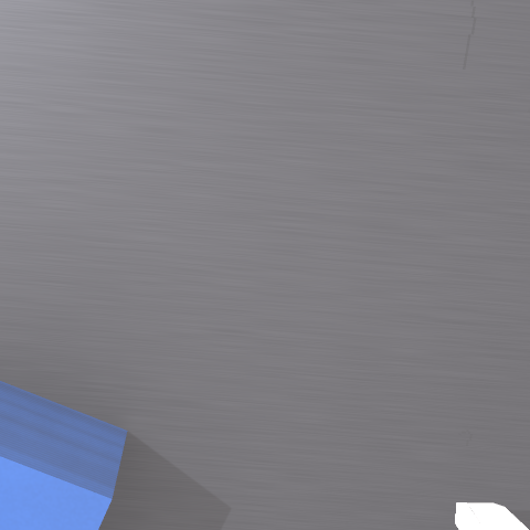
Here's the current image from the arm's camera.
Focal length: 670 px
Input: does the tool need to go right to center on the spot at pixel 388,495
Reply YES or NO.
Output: YES.
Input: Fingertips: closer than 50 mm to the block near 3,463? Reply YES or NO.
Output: YES.
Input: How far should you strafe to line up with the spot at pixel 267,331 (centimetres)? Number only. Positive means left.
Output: -2.2
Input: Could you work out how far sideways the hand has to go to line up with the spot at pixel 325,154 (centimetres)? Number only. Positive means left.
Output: -3.2
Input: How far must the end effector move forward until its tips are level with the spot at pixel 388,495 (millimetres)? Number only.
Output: 20
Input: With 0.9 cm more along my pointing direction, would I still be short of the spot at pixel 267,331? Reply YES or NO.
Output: YES.
